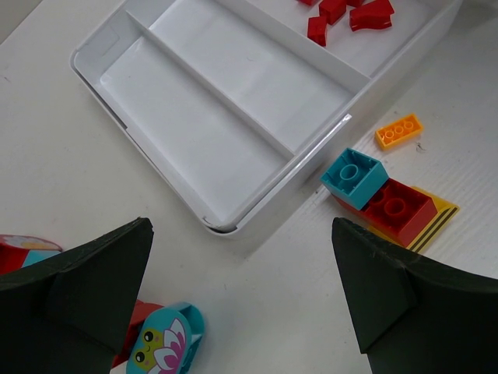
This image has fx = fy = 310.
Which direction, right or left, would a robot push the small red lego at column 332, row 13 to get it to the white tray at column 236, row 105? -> left
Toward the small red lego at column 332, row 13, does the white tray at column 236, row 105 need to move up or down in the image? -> up
